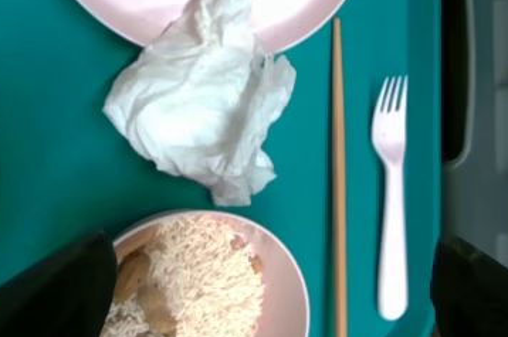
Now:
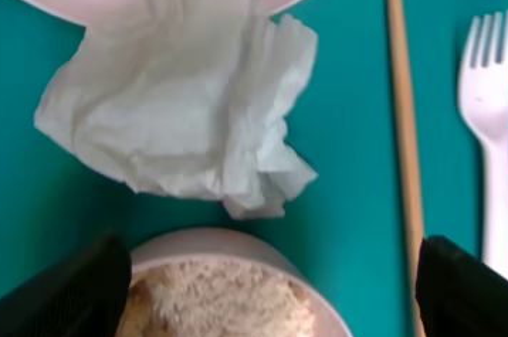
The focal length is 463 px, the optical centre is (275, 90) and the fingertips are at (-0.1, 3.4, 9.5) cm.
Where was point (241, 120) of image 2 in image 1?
[252, 119]
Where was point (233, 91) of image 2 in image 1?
[247, 100]
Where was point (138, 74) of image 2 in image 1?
[185, 80]
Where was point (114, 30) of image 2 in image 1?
[169, 48]
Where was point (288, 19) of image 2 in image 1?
[283, 58]
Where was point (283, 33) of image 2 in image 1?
[279, 67]
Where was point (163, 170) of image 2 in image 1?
[182, 155]
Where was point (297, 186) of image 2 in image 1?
[262, 183]
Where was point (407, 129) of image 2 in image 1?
[339, 148]
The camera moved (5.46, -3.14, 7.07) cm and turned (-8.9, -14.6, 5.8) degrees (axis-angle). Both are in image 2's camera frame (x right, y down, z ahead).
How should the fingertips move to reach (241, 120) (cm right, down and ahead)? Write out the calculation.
In image 1: (252, 119)
Lens distortion: small
Without the rotation = (252, 119) rotated by (8.9, 14.6, -5.8) degrees = (371, 43)
Parallax in x = 371 - 241 = 130 px
Pixels from centre = 371 - 275 = 96 px
Depth = (focal length × move right - pixels from centre × move ahead) / parallax = (463 × 5.46 - 96 × 7.07) / 130 = (2527.98 - 678.72) / 130 = 1849.26 / 130 = 14.2 cm
Right of the camera = (x - centre x) × depth / focal length = (241 - 275) × 14.2 / 463 = -1.0 cm
Down from the camera = (y - centre y) × depth / focal length = (120 - 90) × 14.2 / 463 = 0.9 cm
Offset = (right, down, depth) - fingertips = (-1.0, 0.9, 14.2) - (-0.1, 3.4, 9.5) = (-0.9, -2.5, 4.7) cm
If I closed now, would that point be between the fingertips? no
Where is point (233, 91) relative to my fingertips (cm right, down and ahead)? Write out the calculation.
In image 1: (247, 100)
Lens distortion: small
Without the rotation = (247, 100) rotated by (8.9, 14.6, -5.8) degrees = (364, 24)
Parallax in x = 364 - 233 = 131 px
Pixels from centre = 364 - 275 = 89 px
Depth = (focal length × move right - pixels from centre × move ahead) / parallax = (463 × 5.46 - 89 × 7.07) / 131 = (2527.98 - 629.23) / 131 = 1898.75 / 131 = 14.5 cm
Right of the camera = (x - centre x) × depth / focal length = (233 - 275) × 14.5 / 463 = -1.3 cm
Down from the camera = (y - centre y) × depth / focal length = (91 - 90) × 14.5 / 463 = 0.0 cm
Offset = (right, down, depth) - fingertips = (-1.3, 0.0, 14.5) - (-0.1, 3.4, 9.5) = (-1.2, -3.4, 5.0) cm
If I closed now, would that point be between the fingertips? no
